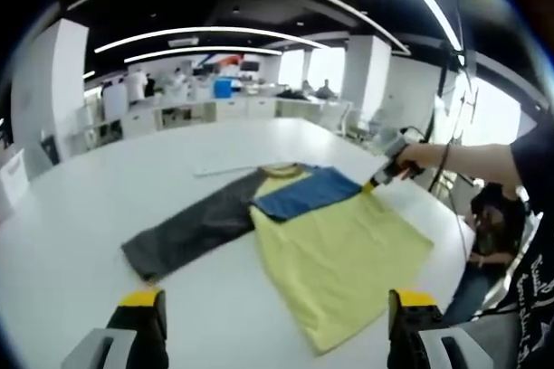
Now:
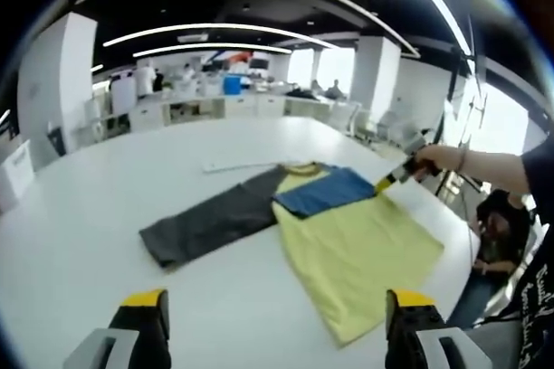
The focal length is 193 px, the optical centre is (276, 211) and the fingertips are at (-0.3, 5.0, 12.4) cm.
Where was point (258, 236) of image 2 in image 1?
[235, 243]
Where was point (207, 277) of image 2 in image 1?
[186, 287]
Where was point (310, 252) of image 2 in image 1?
[286, 258]
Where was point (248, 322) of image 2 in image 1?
[226, 330]
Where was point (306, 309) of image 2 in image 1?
[283, 317]
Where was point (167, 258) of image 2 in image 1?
[148, 270]
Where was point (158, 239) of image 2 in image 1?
[140, 252]
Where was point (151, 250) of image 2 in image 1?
[133, 264]
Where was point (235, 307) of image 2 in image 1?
[214, 316]
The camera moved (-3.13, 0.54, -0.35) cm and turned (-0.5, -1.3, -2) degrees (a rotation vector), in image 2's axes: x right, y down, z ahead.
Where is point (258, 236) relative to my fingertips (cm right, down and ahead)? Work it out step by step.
In image 1: (235, 243)
Lens distortion: small
Without the rotation = (235, 243) rotated by (0.5, 1.3, 2) degrees = (239, 240)
Parallax in x = 239 - 258 = -19 px
Pixels from centre = 239 - 276 = -37 px
Depth = (focal length × move right - pixels from centre × move ahead) / parallax = (193 × (-3.13) - (-37) × (-0.35)) / (-19) = (-604.09 - 12.95) / (-19) = -617.04 / (-19) = 32.5 cm
Right of the camera = (x - centre x) × depth / focal length = (258 - 276) × 32.5 / 193 = -3.0 cm
Down from the camera = (y - centre y) × depth / focal length = (236 - 211) × 32.5 / 193 = 4.2 cm
Offset = (right, down, depth) - fingertips = (-3.0, 4.2, 32.5) - (-0.3, 5.0, 12.4) = (-2.7, -0.8, 20.1) cm
Would the fingertips close on that exact spot? no
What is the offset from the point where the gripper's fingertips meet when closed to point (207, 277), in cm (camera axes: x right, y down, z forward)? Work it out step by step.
In image 1: (186, 287)
Lens distortion: too large to triangulate
Depth by eye ≈ 24.6 cm
Right of the camera ≈ -9.6 cm
Down from the camera ≈ 9.2 cm
Offset = (right, down, depth) - fingertips = (-9.6, 9.2, 24.6) - (-0.3, 5.0, 12.4) = (-9.3, 4.2, 12.2) cm
Would the fingertips close on that exact spot? no
